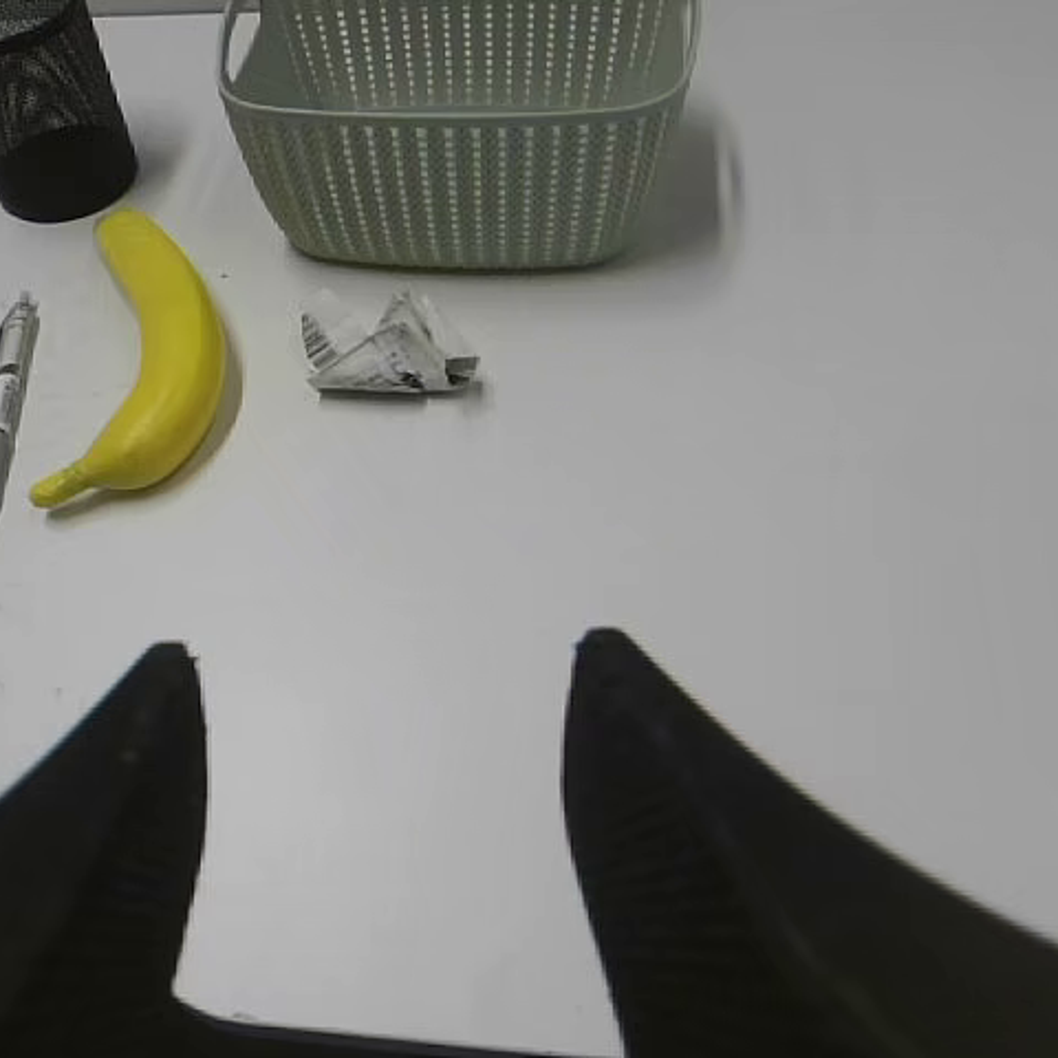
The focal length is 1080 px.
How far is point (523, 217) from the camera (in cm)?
47.5
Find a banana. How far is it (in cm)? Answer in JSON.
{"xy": [164, 417], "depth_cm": 43.5}
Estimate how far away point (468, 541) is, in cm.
41.5
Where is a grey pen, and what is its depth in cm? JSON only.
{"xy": [18, 336], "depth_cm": 50.9}
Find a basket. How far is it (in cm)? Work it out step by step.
Pixel: (419, 133)
Edge pixels: (234, 134), (671, 134)
Apparent size = 671 − 234 = 437 px
Actual size ≈ 18.6 cm
Depth = focal length × actual size ÷ apparent size = 1080 × 18.6 ÷ 437 = 46.0 cm
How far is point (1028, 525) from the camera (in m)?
0.395
